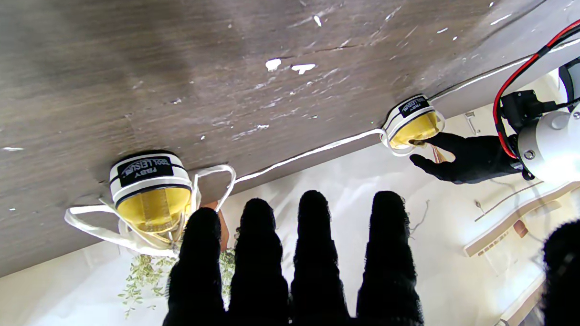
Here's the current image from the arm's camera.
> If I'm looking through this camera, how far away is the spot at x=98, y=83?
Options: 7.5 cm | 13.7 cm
13.7 cm
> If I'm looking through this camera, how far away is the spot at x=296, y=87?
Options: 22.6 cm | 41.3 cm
22.6 cm
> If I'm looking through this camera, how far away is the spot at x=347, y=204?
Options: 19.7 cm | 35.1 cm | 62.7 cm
62.7 cm
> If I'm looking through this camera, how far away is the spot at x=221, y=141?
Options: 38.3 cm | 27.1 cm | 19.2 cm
27.1 cm
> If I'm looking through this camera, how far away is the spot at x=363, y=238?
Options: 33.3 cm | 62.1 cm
62.1 cm
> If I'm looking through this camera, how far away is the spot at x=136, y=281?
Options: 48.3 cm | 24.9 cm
48.3 cm
